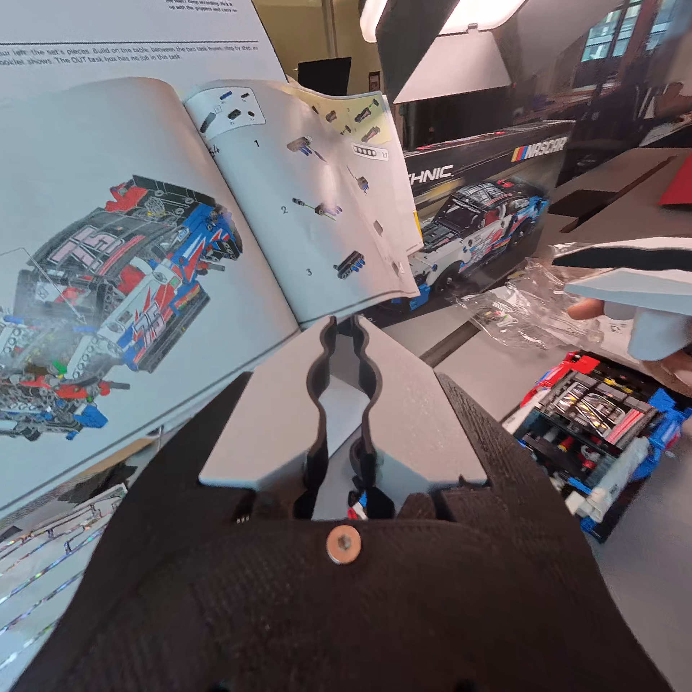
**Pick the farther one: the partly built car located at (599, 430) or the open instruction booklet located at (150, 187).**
the partly built car

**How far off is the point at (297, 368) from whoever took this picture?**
9.8 centimetres

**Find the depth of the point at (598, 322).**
40.0 centimetres

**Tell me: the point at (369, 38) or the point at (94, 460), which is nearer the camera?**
the point at (94, 460)

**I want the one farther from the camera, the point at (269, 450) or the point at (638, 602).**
the point at (638, 602)

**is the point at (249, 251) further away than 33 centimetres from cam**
no

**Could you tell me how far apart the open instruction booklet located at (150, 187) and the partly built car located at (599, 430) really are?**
40.4 centimetres

